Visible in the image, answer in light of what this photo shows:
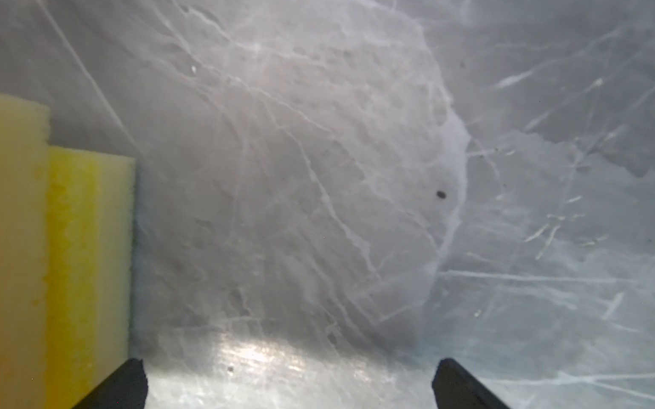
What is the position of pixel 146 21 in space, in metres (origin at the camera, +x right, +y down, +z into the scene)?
(-0.059, -0.056, 0.087)

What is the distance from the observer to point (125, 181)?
0.09 meters

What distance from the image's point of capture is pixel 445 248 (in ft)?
0.35

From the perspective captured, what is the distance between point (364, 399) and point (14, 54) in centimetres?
16.8

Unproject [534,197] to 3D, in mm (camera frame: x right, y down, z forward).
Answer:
(71, -2, 109)

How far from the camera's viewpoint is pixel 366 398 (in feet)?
0.36

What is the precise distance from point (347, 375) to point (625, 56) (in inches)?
5.42

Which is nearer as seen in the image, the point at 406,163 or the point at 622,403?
the point at 406,163

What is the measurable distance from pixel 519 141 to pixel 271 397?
4.87 inches

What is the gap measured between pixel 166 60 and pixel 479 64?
0.10 m

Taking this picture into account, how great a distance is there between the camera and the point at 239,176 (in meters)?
0.10

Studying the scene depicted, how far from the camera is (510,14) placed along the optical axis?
3.95 inches

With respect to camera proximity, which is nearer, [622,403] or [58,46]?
[58,46]

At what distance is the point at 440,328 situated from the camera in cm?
11.1

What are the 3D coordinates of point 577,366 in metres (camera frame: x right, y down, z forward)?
(0.093, 0.057, 0.118)

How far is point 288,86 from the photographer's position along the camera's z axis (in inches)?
3.72

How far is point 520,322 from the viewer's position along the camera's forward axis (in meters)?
0.11

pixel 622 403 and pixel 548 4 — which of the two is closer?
pixel 548 4

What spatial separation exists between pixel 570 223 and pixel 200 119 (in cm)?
13.2

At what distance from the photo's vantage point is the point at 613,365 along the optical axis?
0.12m

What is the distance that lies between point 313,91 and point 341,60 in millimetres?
13
